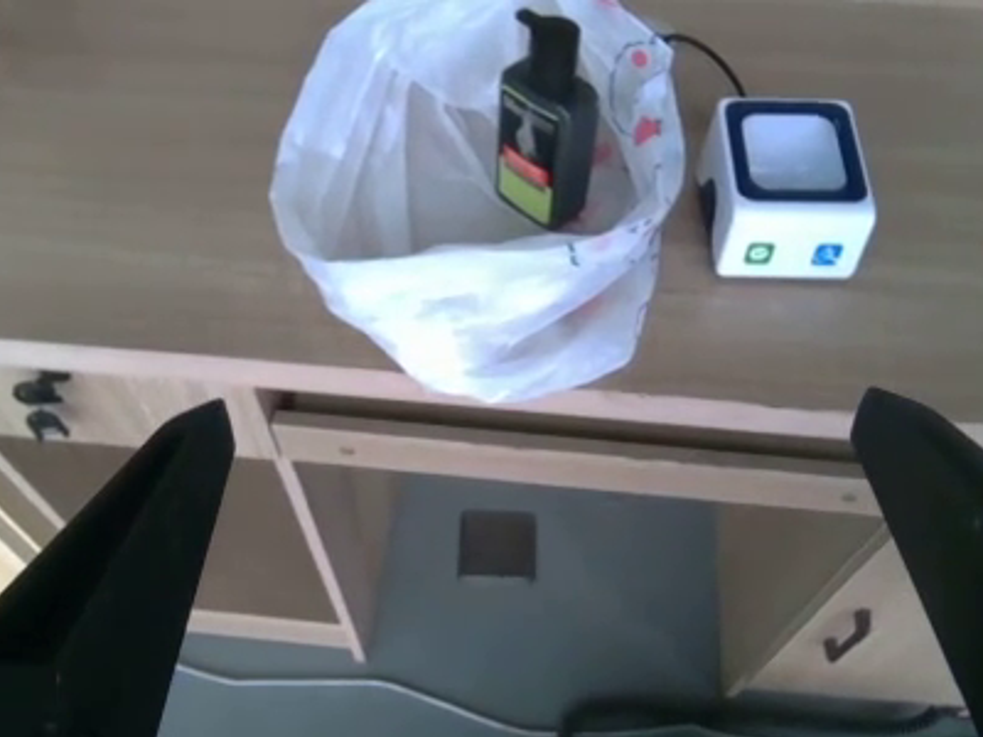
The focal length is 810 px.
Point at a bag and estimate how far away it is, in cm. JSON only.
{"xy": [465, 320], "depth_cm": 45.9}
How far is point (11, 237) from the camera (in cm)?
56.1
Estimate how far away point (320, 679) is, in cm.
112.1
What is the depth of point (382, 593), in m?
1.183
